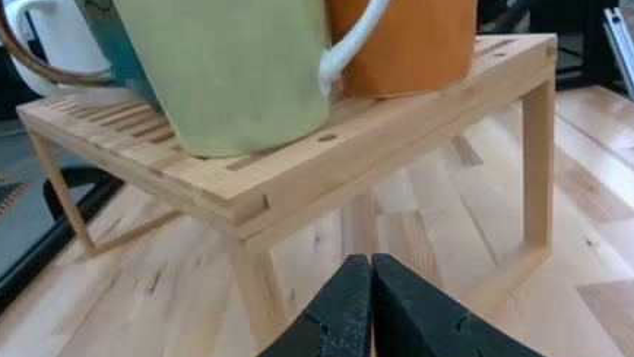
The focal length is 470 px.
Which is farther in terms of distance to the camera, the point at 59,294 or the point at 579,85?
the point at 579,85

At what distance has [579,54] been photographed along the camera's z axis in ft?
2.47

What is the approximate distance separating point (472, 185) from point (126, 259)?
0.38 meters

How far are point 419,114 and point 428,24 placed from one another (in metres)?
0.04

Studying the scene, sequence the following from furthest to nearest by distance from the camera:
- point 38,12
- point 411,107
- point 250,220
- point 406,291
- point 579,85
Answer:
1. point 579,85
2. point 38,12
3. point 411,107
4. point 250,220
5. point 406,291

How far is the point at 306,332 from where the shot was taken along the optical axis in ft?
0.22

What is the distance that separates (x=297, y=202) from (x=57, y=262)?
1.469ft

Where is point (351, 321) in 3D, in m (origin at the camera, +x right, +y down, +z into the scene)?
(0.005, 0.022, 0.071)

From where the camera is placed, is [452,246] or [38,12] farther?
[452,246]

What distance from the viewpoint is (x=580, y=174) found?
48.3cm

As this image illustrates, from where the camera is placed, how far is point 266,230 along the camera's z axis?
166 mm

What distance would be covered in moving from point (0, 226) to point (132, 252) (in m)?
3.35

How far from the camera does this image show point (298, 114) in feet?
0.61

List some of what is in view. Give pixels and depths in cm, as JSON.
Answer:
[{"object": "cream-white mug", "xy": [231, 27], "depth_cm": 16.7}]

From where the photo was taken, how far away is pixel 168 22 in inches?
6.61

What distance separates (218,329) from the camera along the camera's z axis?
0.36 meters

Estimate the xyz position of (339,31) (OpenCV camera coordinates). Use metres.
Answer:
(0.011, -0.067, 0.219)

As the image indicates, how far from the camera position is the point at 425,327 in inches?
2.73
